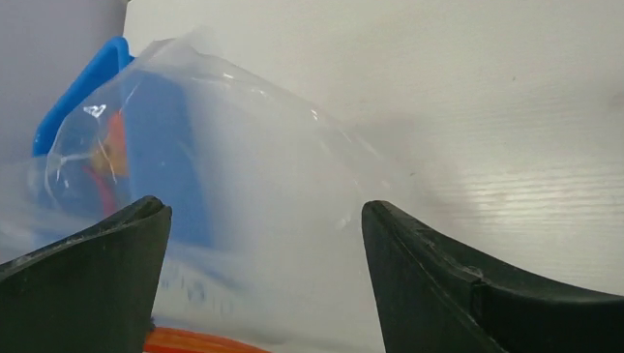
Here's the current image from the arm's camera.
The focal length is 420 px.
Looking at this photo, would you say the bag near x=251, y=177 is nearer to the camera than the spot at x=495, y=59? nope
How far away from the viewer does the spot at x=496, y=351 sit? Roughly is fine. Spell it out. six centimetres
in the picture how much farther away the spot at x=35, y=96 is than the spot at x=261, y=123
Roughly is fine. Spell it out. fifteen centimetres
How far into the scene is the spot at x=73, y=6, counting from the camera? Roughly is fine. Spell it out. seventy-three centimetres
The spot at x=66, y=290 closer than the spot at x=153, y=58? yep
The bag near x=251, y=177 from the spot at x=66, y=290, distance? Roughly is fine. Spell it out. forty-five centimetres
